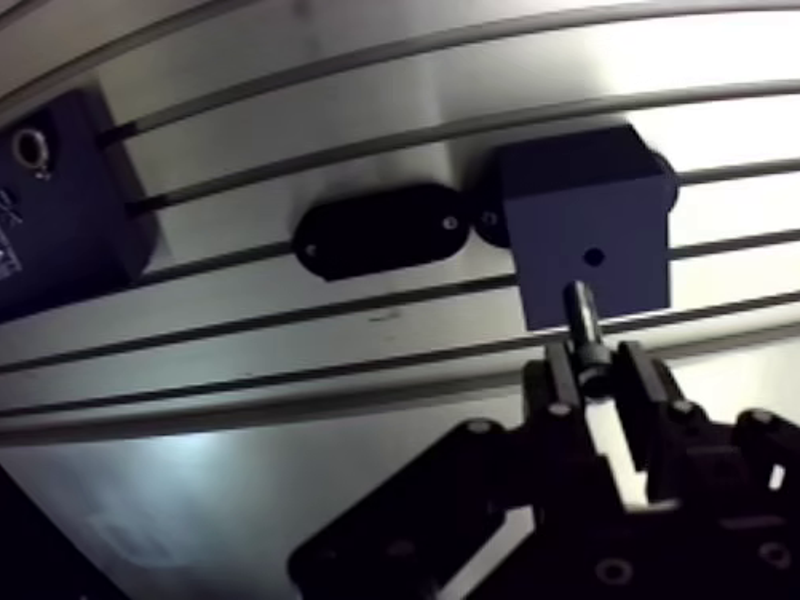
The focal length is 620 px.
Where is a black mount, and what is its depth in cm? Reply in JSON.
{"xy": [380, 232], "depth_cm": 33.5}
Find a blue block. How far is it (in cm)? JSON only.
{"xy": [586, 208], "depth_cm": 26.9}
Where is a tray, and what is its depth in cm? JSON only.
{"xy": [53, 192], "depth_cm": 32.0}
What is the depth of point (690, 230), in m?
0.355
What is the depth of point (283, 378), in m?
0.421
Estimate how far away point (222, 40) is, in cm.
28.2
